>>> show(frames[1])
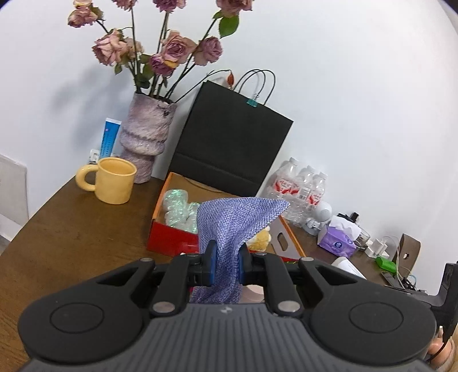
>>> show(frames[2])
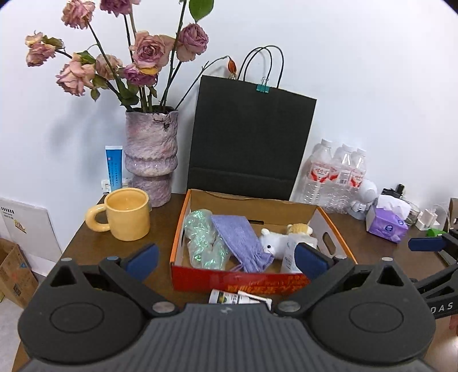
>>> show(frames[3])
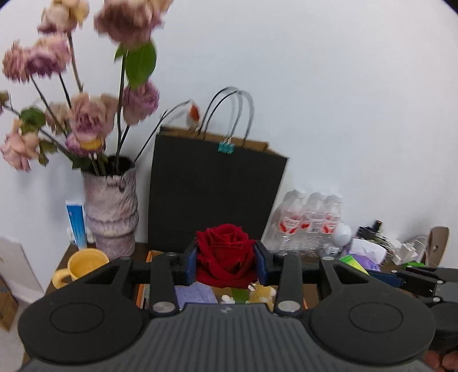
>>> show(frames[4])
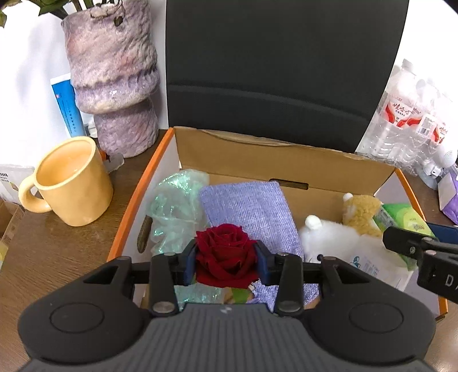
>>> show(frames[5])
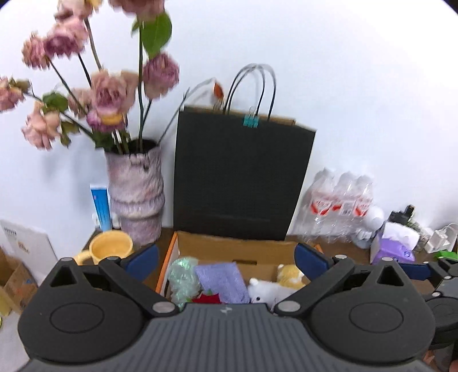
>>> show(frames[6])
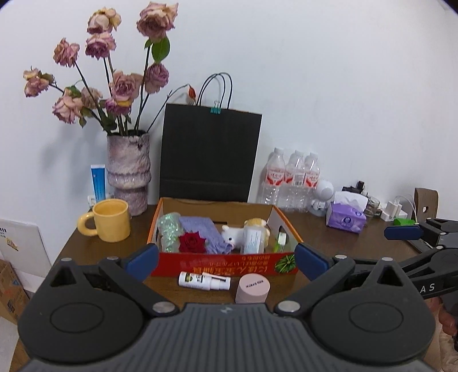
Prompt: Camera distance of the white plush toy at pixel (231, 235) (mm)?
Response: 505

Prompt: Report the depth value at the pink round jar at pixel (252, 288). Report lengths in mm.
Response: 343

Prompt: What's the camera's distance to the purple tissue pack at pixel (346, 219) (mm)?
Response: 661

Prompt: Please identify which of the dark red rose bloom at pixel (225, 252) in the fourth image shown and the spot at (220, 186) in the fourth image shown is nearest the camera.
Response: dark red rose bloom at pixel (225, 252) in the fourth image shown

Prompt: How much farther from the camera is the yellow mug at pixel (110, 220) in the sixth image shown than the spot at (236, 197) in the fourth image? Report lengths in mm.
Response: 249

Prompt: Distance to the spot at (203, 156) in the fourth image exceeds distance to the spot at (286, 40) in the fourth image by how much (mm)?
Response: 111

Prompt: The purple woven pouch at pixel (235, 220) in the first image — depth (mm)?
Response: 139

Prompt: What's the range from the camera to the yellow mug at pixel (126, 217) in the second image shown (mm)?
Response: 380

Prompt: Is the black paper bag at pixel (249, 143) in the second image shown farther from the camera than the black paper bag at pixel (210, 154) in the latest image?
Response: no

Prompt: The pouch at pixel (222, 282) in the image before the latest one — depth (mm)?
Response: 368

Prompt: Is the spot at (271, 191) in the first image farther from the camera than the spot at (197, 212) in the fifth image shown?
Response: yes

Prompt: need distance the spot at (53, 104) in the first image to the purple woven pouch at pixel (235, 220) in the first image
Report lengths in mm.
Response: 776

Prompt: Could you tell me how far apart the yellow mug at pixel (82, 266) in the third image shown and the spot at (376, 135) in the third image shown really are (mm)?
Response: 889

